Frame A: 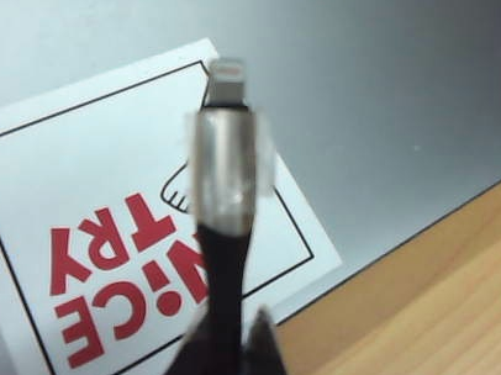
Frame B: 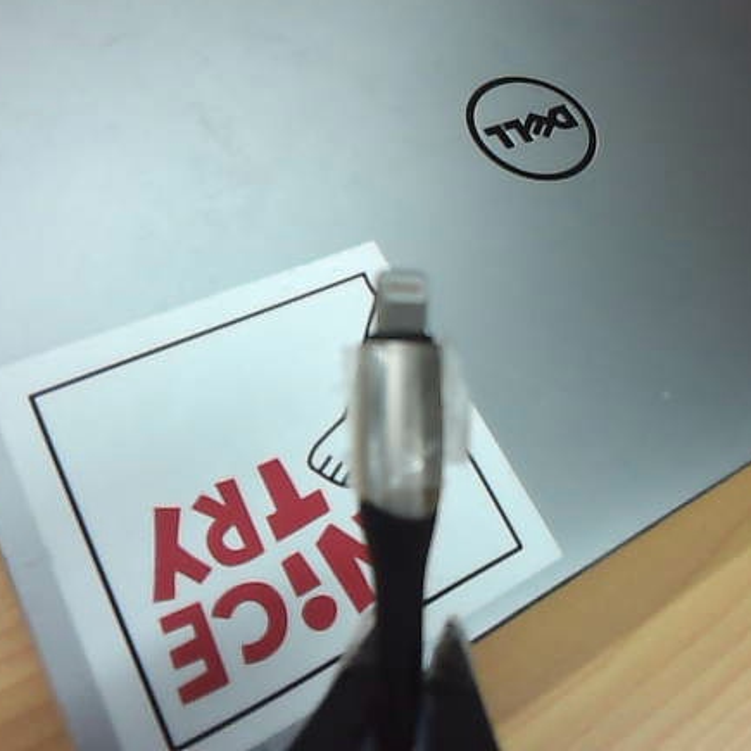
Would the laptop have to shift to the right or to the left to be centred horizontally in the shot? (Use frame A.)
Left.
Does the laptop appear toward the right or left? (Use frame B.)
Right.
